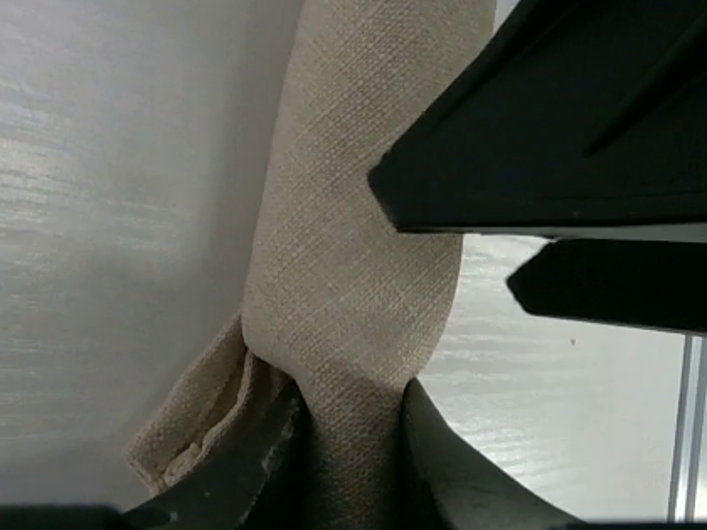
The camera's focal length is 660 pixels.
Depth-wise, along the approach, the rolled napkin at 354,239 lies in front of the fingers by 0.8 cm.
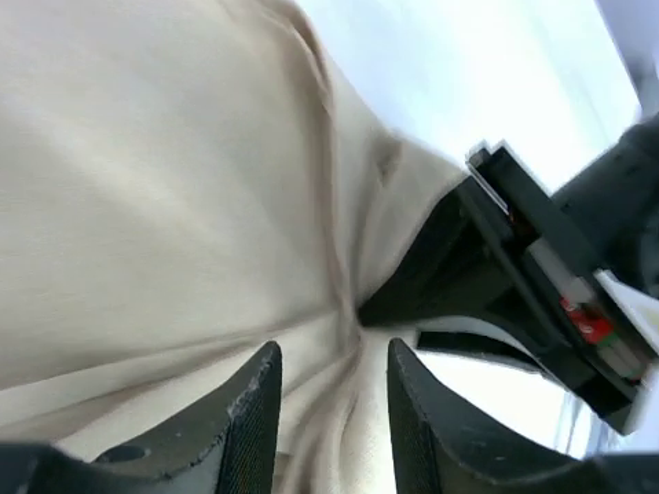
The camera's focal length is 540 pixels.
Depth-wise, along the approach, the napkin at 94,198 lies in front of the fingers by 6.5 cm.
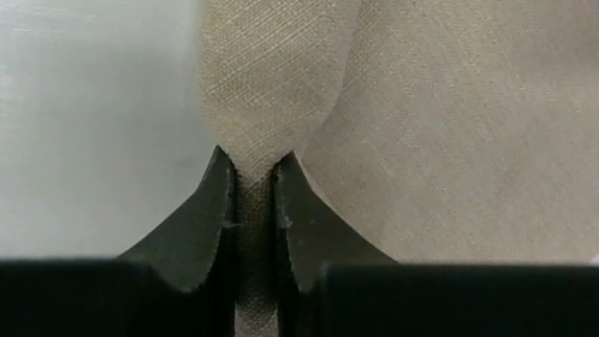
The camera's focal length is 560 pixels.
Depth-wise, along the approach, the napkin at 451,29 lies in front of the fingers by 4.3 cm.
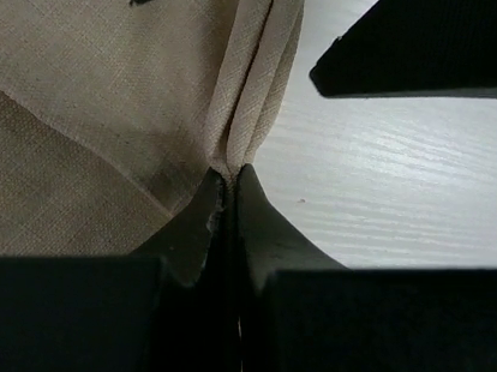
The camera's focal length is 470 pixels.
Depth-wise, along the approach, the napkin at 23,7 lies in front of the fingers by 2.7 cm.
